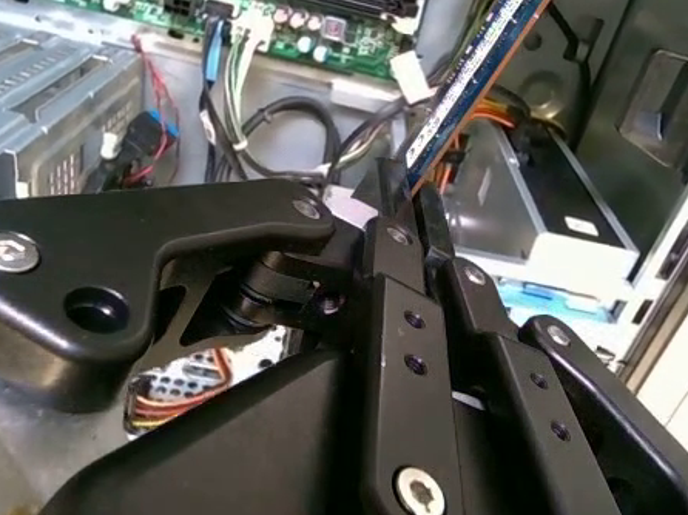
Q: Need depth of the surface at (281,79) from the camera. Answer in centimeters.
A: 34.7 cm
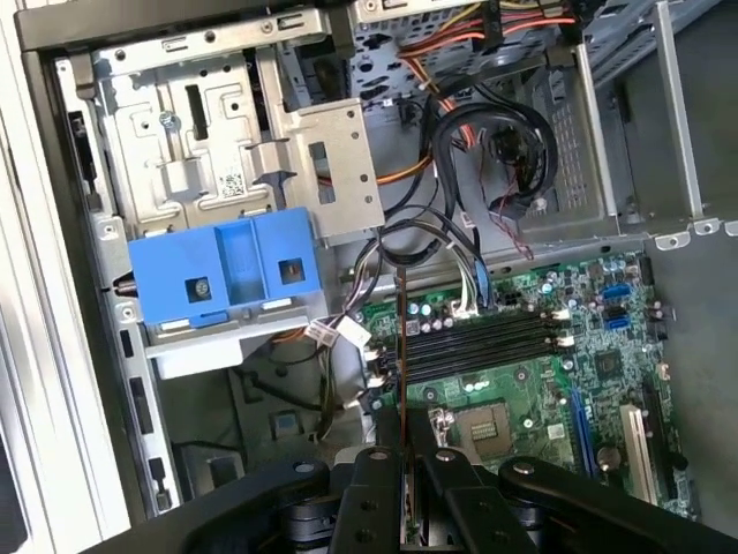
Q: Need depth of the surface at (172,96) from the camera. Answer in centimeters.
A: 20.8 cm
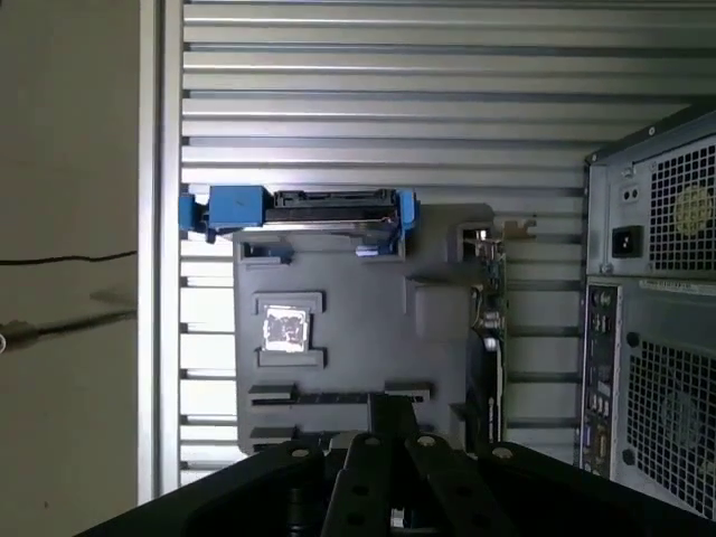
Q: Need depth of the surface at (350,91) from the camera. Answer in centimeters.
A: 37.0 cm
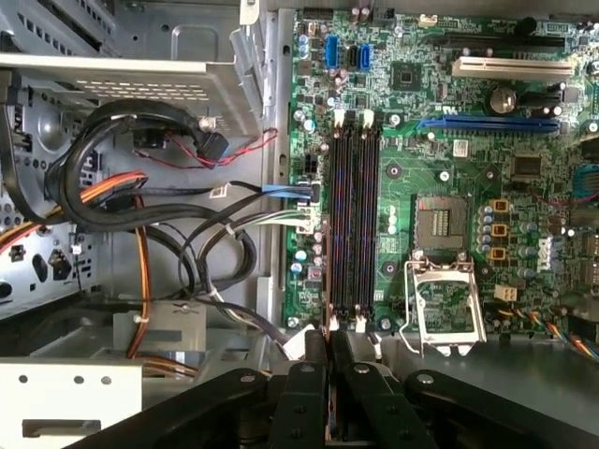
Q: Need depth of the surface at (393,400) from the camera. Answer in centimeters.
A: 9.3 cm
